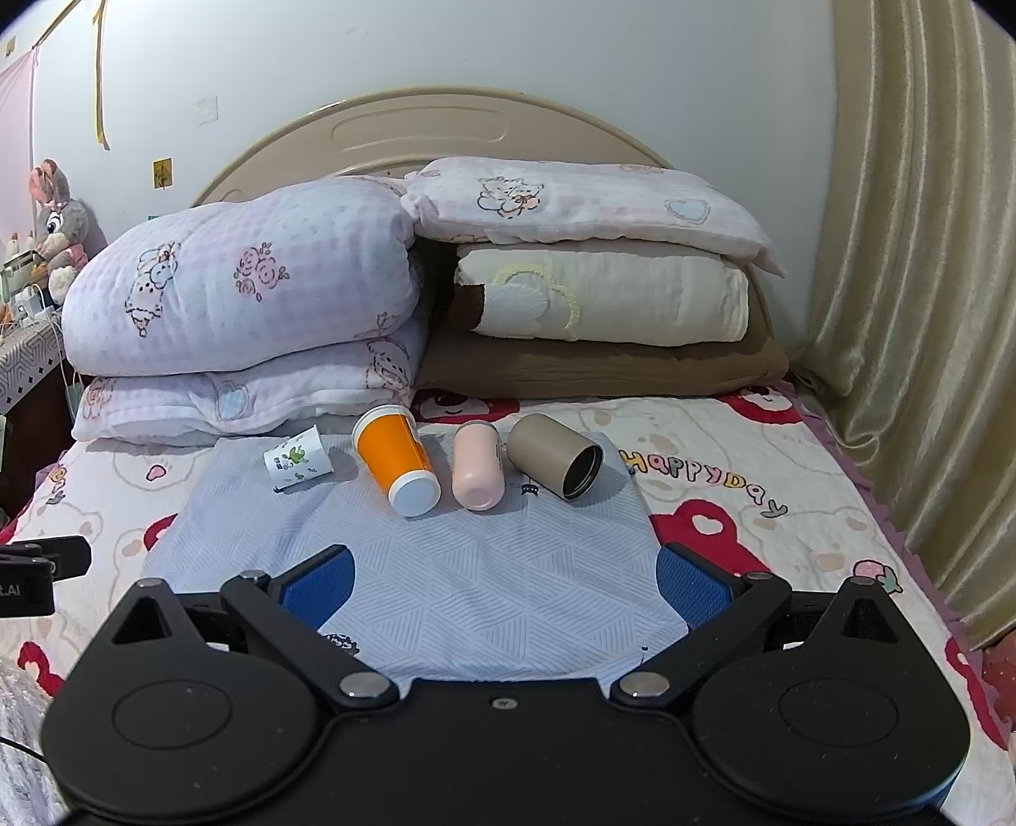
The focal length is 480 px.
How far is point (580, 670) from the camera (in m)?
0.387
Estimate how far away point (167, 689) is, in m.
0.047
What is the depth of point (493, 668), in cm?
39.3
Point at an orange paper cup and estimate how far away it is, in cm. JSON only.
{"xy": [386, 440], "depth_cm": 56.5}
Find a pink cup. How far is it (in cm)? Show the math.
Location: (477, 471)
Opposite edges: (453, 466), (502, 466)
Size in pixels = 502 − 453 = 49 px
Physical size ≈ 5.9 cm
Depth = focal length × physical size / size in pixels = 480 × 5.9 / 49 = 57.8 cm
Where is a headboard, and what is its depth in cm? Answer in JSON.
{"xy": [389, 133], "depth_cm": 88.8}
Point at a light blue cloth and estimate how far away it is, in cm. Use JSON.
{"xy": [541, 586], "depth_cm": 46.8}
